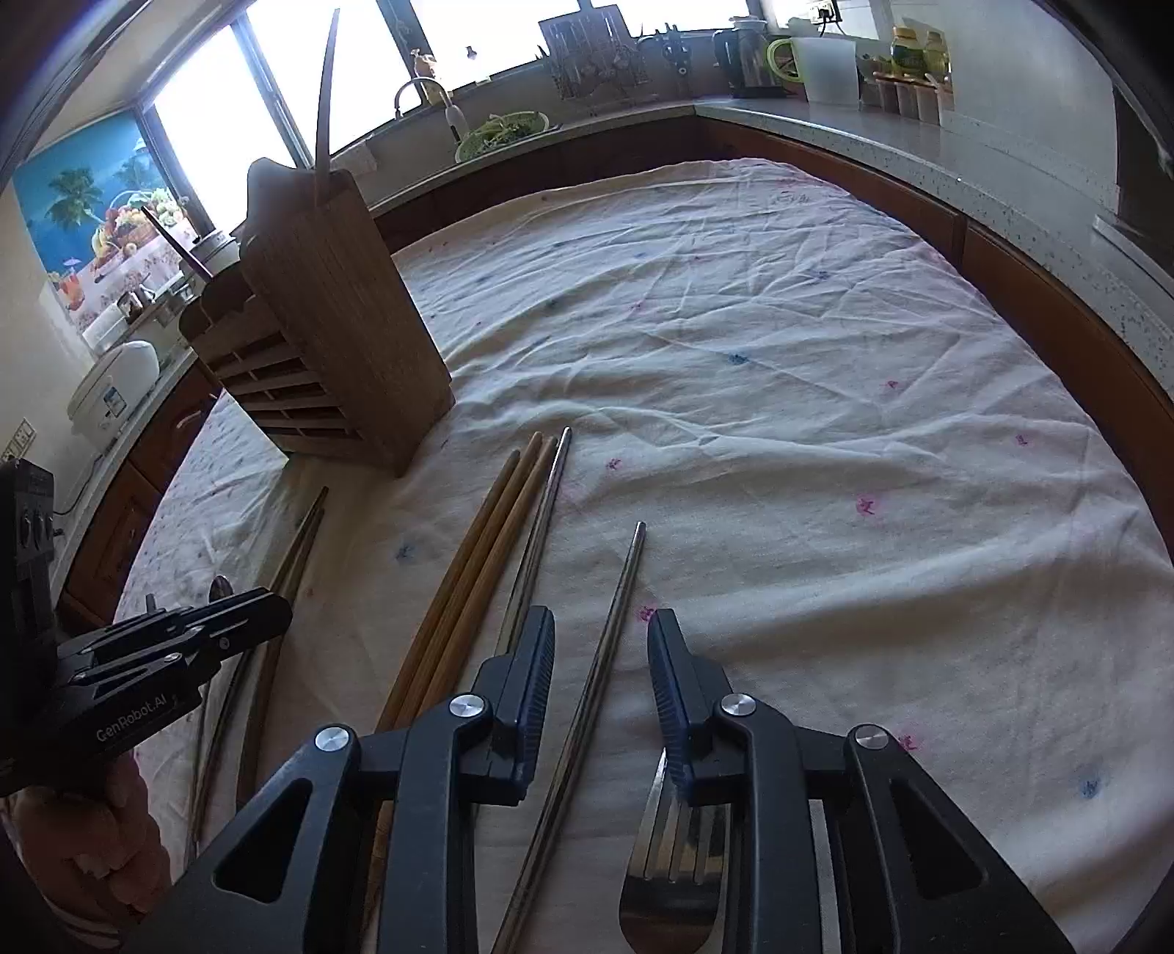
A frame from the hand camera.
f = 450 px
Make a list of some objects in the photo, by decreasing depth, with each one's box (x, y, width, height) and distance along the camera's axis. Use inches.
1. green vegetable bowl: [456, 111, 94, 52], 39.8 in
2. wooden utensil holder: [181, 172, 272, 304], 6.1 in
3. wooden chopstick: [375, 450, 145, 282], 5.9 in
4. wooden chopstick: [417, 438, 138, 277], 5.6 in
5. wooden chopstick: [392, 432, 151, 297], 5.5 in
6. wooden chopstick: [236, 507, 90, 304], 5.2 in

